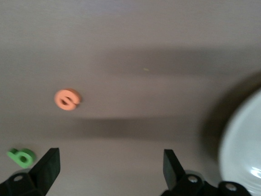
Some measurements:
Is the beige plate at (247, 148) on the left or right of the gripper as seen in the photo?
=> right
